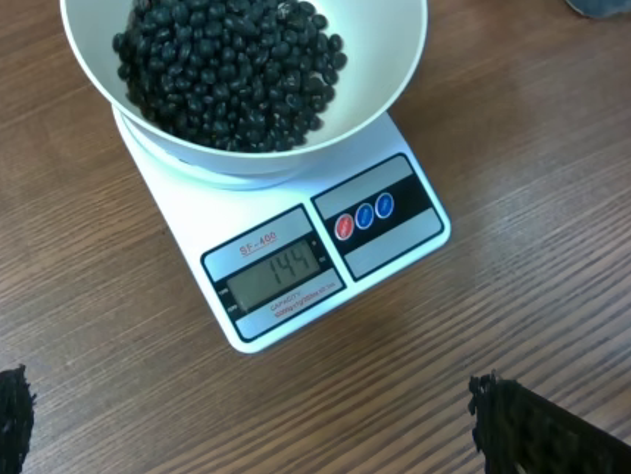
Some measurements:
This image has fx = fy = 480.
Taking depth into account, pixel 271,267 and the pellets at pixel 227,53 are 4.7 inches apart.
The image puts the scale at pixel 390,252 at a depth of 11.4 inches.
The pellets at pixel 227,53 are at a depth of 9.7 inches.
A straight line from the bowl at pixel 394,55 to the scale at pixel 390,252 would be 4.4 inches long.
